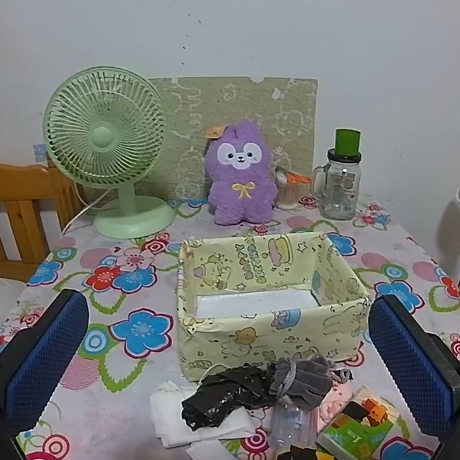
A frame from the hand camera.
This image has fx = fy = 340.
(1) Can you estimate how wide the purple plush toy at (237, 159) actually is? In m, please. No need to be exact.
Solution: 0.12 m
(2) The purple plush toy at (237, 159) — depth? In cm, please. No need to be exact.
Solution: 69 cm
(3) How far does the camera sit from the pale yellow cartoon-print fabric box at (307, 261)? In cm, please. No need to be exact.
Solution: 46 cm
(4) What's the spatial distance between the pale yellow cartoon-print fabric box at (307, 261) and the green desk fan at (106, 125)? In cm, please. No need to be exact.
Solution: 37 cm
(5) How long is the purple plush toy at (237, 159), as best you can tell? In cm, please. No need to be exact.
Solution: 21 cm
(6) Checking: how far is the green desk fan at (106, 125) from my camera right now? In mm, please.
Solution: 506 mm
